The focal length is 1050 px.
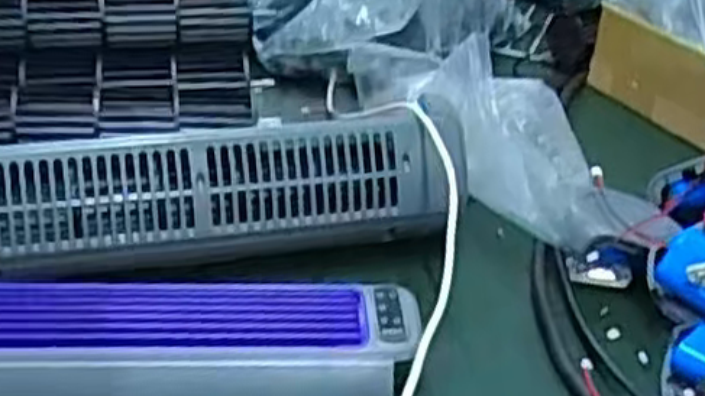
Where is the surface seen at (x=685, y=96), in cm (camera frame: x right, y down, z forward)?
(24.6, -7.5, 77.6)

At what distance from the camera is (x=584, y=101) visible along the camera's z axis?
80.5 cm

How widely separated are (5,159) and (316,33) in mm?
299

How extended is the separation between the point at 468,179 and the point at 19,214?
0.839 ft

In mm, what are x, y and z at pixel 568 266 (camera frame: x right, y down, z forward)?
(124, 39, 605)

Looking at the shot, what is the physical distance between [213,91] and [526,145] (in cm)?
20.7

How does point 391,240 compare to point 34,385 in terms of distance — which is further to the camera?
point 391,240

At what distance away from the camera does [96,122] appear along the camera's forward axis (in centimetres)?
58.2

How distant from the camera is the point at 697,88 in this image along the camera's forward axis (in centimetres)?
76.9

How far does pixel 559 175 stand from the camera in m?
0.678

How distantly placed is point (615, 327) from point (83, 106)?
1.032ft

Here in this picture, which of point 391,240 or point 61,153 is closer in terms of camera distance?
point 61,153

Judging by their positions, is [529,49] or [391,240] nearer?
[391,240]

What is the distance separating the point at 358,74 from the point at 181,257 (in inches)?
9.72

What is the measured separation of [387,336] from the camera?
0.511 meters

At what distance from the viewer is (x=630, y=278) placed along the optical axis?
1.946ft

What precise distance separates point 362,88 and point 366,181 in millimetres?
197

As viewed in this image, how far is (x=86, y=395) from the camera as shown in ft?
1.603

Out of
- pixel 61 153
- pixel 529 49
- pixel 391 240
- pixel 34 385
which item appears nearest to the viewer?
pixel 34 385

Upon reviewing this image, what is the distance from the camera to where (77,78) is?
2.003ft

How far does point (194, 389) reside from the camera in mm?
495

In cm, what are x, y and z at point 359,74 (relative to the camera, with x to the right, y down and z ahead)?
(0.5, -8.9, 75.8)

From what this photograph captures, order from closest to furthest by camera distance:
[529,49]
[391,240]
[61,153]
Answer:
[61,153], [391,240], [529,49]
